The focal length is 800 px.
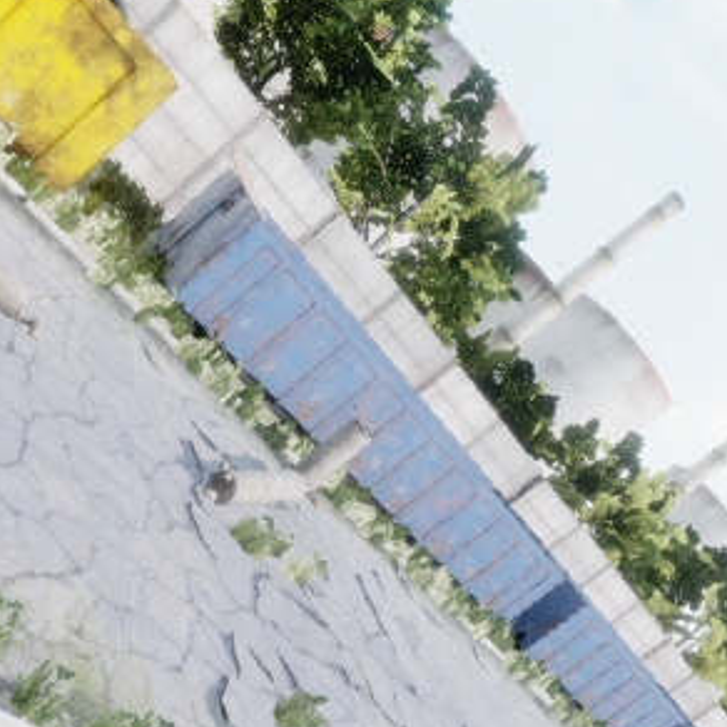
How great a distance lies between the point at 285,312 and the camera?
1497cm

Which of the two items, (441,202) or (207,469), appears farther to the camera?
(441,202)

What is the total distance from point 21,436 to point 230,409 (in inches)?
260

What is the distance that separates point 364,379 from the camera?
15904 millimetres

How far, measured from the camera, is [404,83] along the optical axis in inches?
965

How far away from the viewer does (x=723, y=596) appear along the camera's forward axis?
37594 millimetres

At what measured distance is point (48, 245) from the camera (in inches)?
438

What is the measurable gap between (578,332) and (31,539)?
63355 millimetres

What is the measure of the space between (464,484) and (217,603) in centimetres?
1097

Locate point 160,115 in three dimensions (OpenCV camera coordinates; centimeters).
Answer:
(-468, -559, 1988)

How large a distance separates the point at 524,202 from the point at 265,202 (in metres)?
9.24

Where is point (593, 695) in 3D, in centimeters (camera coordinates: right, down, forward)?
(672, 969, 2173)

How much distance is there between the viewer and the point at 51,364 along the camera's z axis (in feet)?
26.6

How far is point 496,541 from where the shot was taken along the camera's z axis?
18.4 m

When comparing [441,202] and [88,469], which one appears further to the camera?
[441,202]

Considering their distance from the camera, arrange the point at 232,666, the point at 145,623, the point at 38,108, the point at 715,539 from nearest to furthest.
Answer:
the point at 145,623
the point at 232,666
the point at 38,108
the point at 715,539

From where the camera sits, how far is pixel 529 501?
27.1m

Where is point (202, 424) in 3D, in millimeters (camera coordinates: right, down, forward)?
(-2194, 908, 11085)

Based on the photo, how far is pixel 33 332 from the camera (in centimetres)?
808

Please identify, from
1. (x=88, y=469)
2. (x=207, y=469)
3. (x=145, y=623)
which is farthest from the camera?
(x=207, y=469)

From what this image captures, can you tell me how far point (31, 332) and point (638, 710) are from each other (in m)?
21.5

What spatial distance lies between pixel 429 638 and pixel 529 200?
1688 cm

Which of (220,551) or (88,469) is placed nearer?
(88,469)
